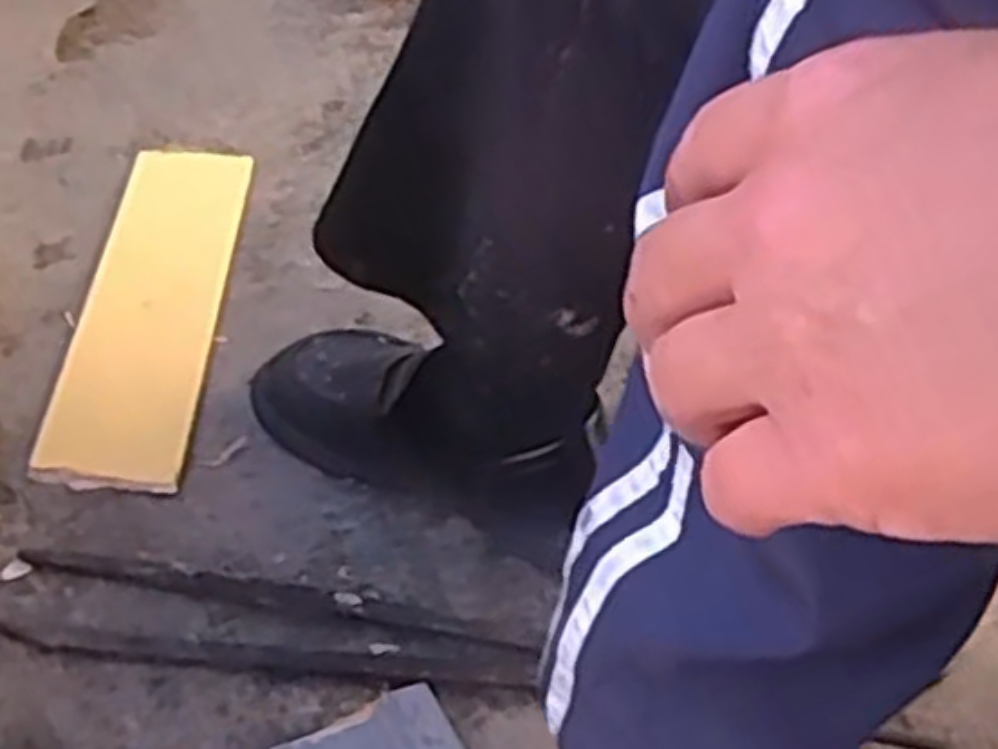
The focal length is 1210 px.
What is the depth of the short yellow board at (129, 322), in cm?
79.9
